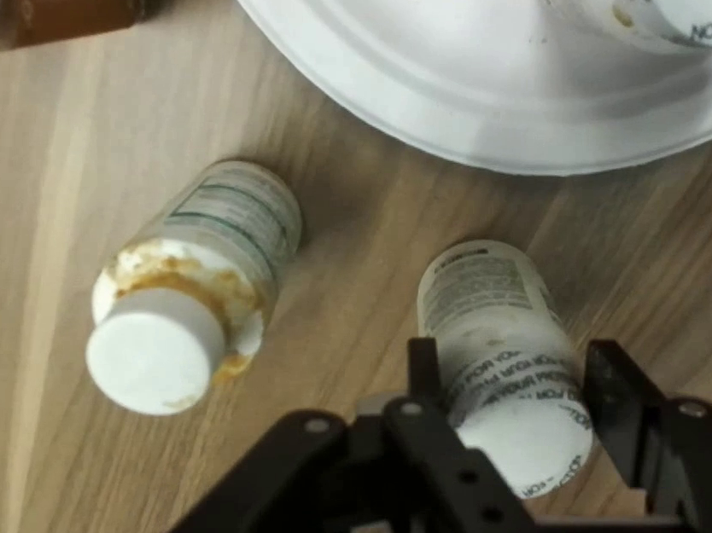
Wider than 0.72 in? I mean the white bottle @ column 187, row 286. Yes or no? yes
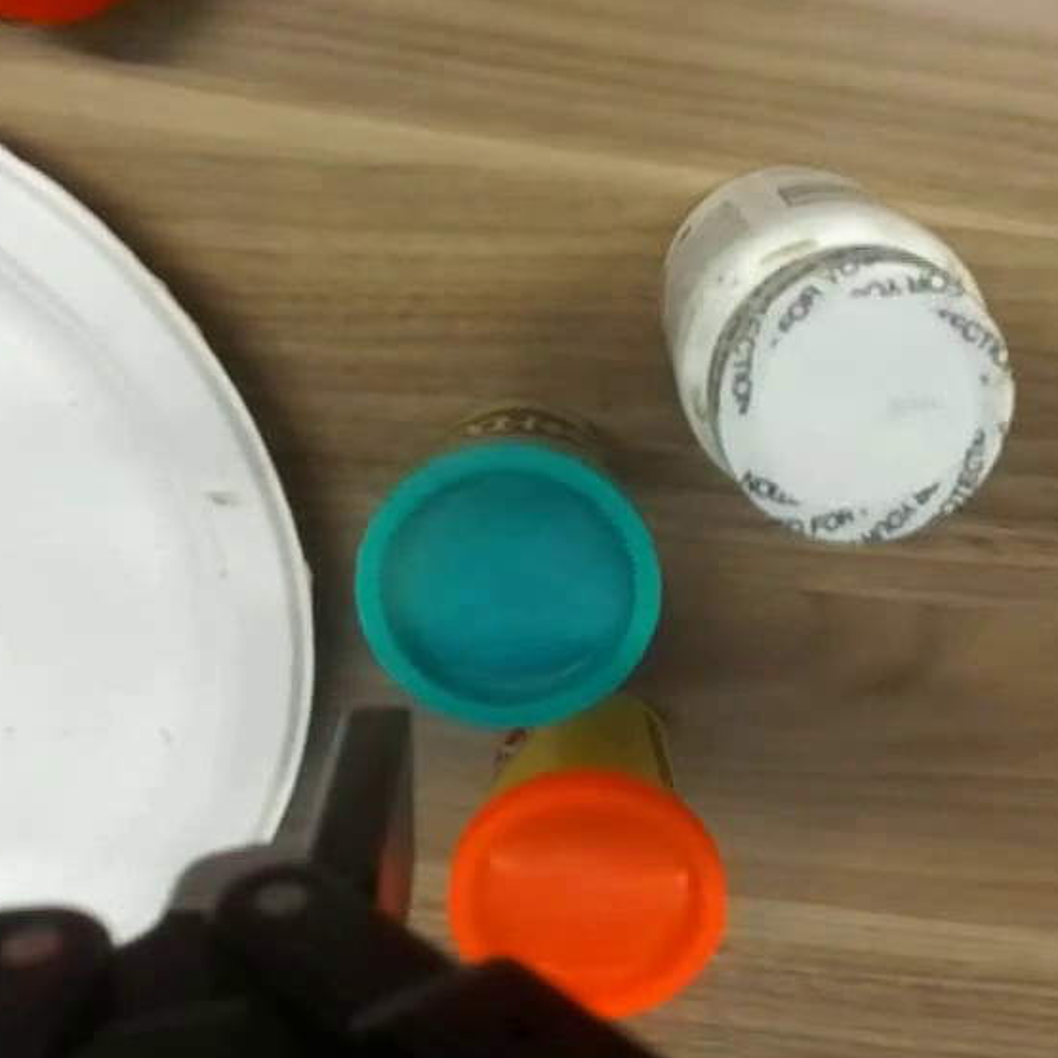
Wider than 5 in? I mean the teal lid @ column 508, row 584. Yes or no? no
